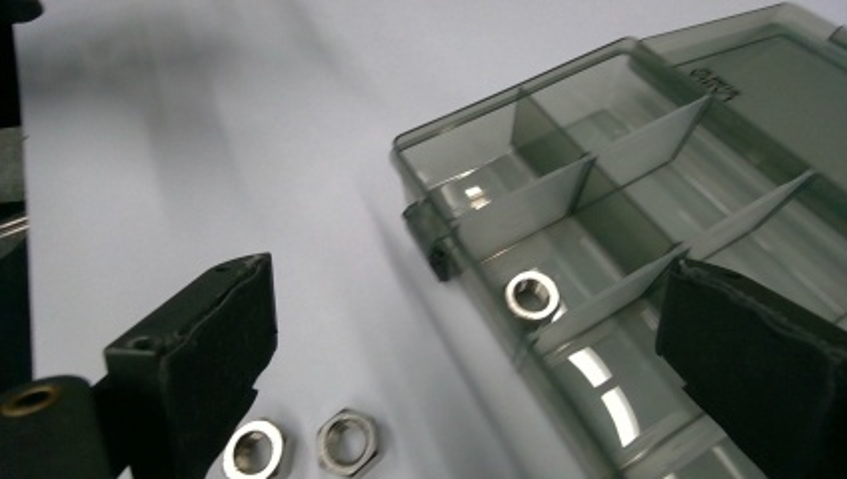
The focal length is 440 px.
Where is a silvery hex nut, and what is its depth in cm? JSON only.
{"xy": [348, 420], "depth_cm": 15.8}
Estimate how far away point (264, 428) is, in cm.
15.8
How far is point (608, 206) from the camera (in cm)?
17.3
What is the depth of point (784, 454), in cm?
6.4
